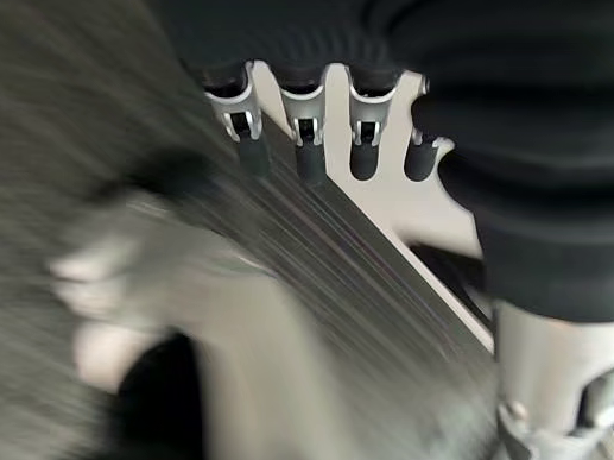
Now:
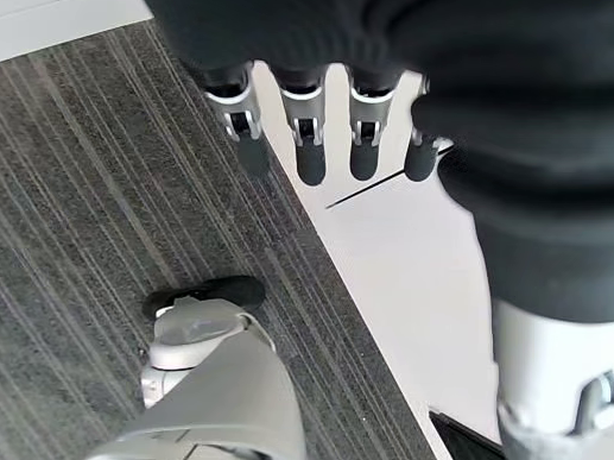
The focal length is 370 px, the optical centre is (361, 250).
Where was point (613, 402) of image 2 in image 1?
on the gripper
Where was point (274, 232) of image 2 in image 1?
hidden
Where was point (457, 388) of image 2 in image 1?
[446, 231]
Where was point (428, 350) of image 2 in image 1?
[413, 202]
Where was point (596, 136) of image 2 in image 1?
on the gripper
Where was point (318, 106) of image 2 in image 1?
on the gripper
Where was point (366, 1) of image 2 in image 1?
on the gripper
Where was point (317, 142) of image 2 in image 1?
on the gripper
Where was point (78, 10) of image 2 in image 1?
out of view
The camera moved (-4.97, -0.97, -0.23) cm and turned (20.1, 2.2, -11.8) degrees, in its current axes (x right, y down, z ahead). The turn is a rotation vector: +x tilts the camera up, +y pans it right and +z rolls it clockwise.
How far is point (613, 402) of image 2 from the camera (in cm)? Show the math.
In image 1: it moves with the camera, so can't triangulate
Depth ~ 5.9 cm
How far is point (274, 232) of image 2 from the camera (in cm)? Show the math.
In image 1: hidden, so can't triangulate
Depth ~ 67.6 cm
